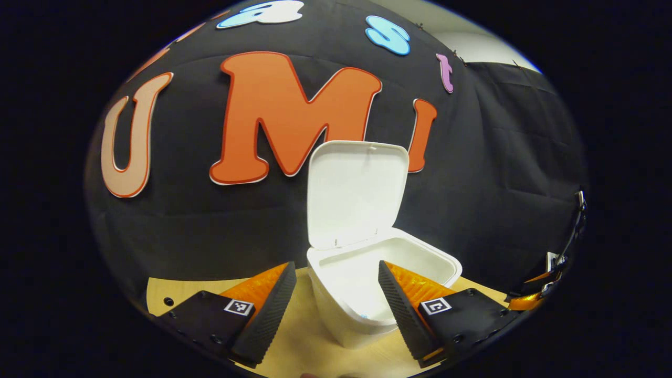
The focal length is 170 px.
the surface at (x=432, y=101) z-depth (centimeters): 46.6
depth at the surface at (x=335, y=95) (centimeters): 30.7
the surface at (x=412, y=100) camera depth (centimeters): 41.8
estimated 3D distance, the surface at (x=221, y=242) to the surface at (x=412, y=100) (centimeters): 70.9
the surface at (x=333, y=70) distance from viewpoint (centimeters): 27.8
